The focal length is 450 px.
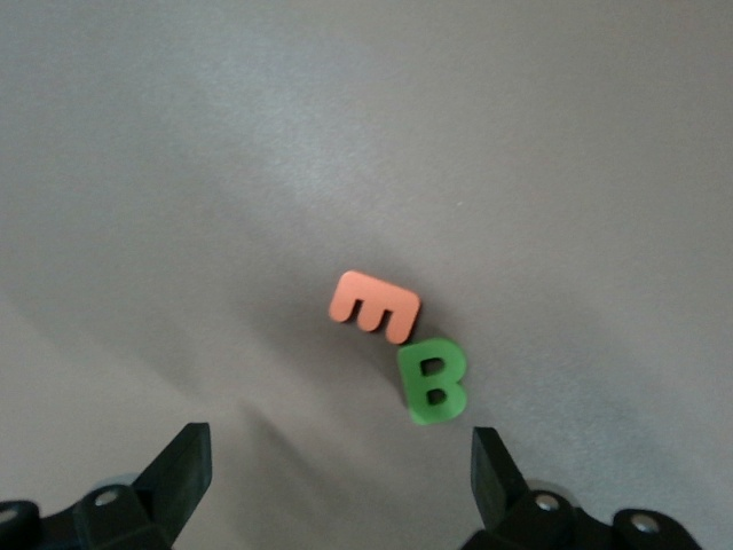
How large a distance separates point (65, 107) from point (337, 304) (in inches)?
5.32

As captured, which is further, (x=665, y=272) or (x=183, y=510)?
(x=665, y=272)

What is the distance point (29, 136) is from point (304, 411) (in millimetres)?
157

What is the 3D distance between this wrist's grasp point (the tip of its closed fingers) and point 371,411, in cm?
2.1

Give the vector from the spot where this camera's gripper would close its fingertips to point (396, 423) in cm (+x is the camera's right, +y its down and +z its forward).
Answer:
(2.1, -0.4, 1.5)

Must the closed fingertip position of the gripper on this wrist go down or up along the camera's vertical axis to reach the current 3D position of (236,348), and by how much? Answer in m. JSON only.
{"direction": "up", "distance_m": 0.034}

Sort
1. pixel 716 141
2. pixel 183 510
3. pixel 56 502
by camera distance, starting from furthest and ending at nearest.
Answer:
pixel 56 502 → pixel 716 141 → pixel 183 510

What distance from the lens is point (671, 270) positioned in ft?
0.561

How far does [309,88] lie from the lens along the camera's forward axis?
0.172 meters

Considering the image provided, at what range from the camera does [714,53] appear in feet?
0.542

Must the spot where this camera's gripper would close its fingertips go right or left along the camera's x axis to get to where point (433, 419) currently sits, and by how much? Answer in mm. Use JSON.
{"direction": "right", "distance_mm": 35}

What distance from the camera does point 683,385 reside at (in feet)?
0.569

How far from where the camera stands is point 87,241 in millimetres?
180

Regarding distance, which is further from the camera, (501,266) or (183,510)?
(501,266)

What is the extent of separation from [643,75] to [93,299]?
234 mm

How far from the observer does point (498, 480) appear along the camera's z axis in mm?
117

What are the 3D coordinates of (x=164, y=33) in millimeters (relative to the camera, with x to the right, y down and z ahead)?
(-81, -97, 173)

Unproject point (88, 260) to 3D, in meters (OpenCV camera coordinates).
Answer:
(-0.115, -0.008, 0.180)

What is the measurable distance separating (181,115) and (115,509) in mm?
141

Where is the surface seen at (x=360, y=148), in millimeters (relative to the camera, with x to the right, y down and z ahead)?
(-4, -51, 173)

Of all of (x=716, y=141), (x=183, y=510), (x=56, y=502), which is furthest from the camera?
(x=56, y=502)

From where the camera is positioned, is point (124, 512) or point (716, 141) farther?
point (716, 141)

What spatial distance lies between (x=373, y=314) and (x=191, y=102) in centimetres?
11.0

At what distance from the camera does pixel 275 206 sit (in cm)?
17.6

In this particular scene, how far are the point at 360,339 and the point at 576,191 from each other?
102 mm

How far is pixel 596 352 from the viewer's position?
0.571 feet

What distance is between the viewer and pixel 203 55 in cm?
17.3
